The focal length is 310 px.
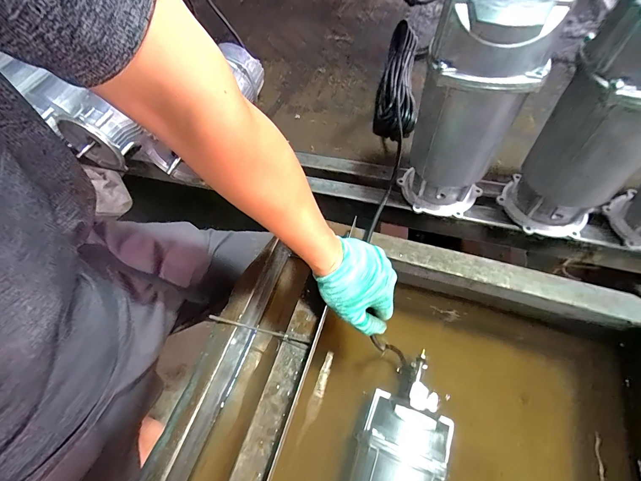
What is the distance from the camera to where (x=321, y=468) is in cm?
50.9

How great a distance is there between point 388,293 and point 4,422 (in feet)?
1.304

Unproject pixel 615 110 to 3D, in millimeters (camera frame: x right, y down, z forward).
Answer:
(303, -134, 323)

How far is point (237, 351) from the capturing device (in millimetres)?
474

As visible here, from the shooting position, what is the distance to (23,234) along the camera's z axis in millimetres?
211

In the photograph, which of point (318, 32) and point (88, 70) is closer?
point (88, 70)

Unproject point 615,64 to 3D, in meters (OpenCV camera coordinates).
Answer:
(0.299, -0.179, 0.319)

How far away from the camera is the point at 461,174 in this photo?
17.57 inches

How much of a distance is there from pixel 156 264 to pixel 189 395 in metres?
0.201

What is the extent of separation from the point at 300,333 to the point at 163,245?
0.269m

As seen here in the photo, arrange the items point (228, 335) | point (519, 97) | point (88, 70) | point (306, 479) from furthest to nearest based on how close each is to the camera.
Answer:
point (306, 479)
point (228, 335)
point (519, 97)
point (88, 70)

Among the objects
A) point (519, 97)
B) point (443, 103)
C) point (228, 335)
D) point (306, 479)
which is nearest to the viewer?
point (519, 97)

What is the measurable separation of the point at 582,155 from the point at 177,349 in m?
1.357

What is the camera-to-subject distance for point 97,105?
602 millimetres

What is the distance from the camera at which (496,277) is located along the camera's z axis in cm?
46.9

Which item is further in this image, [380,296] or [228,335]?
[228,335]

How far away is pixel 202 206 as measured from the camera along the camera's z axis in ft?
4.102

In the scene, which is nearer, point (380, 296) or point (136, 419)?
point (380, 296)

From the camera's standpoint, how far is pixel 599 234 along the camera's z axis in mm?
489

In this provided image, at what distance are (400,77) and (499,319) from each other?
1.764 ft

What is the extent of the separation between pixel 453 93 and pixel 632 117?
17.5 centimetres

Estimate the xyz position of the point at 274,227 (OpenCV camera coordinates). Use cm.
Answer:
(-4.8, -1.3, 32.7)

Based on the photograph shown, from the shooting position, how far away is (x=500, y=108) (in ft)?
1.151
